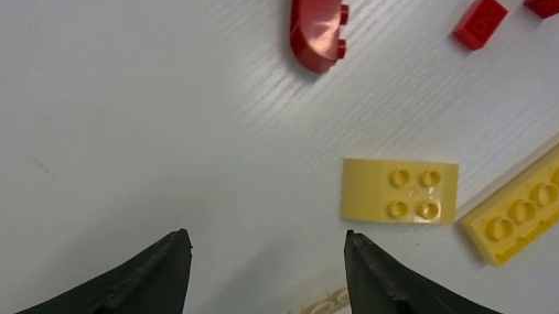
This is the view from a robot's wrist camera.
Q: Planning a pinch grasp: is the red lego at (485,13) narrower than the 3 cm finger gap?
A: Yes.
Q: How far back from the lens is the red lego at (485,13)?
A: 223 mm from the camera.
